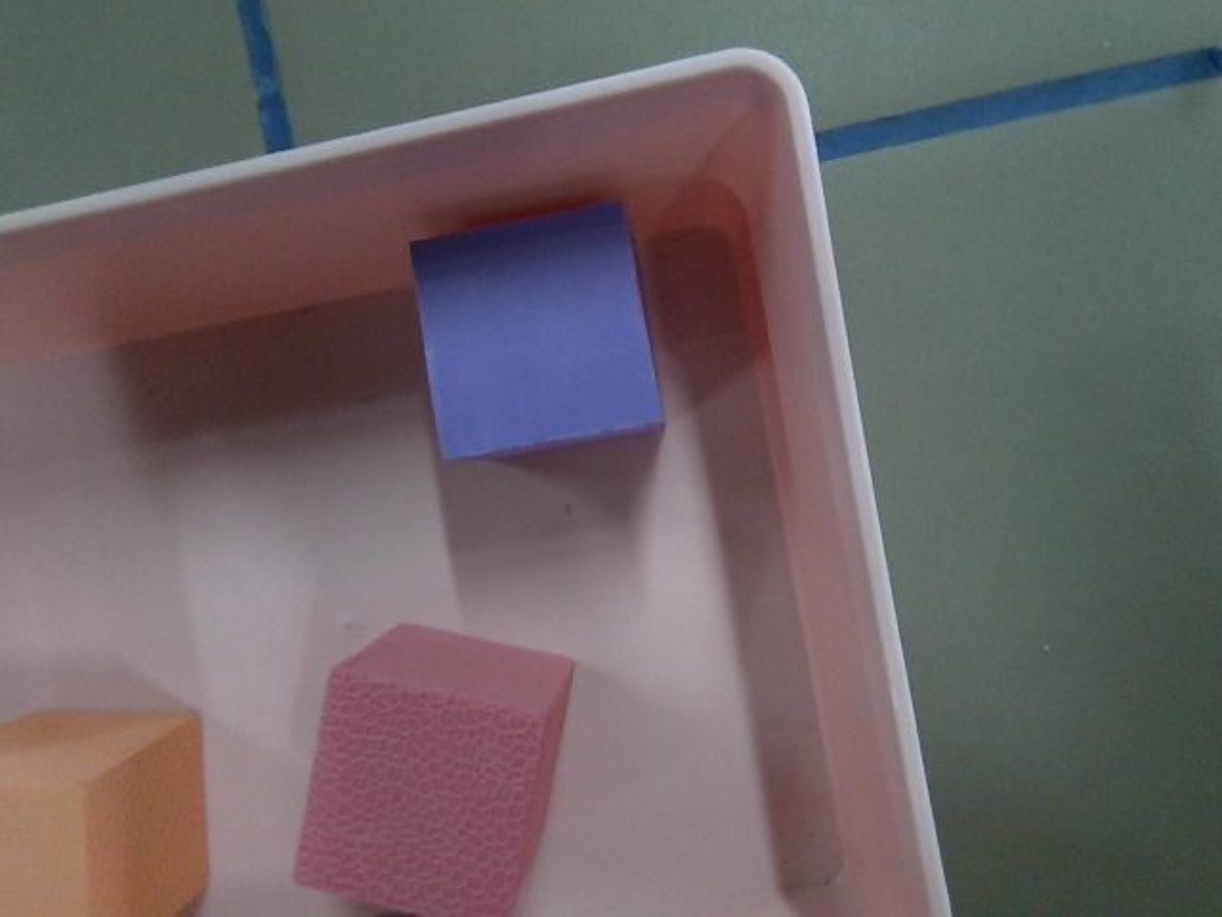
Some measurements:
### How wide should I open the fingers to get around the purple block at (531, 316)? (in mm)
60 millimetres.

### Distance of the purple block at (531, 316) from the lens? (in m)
0.238 metres.

